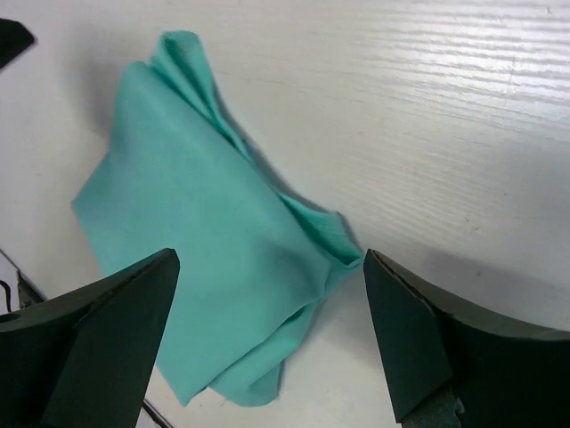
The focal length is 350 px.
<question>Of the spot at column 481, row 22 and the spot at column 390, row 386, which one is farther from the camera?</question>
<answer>spot at column 481, row 22</answer>
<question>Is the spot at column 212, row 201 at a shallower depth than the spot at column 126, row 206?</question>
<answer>Yes.</answer>
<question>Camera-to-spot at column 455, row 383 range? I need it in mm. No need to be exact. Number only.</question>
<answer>72</answer>
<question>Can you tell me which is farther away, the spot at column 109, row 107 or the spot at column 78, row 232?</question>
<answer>spot at column 78, row 232</answer>
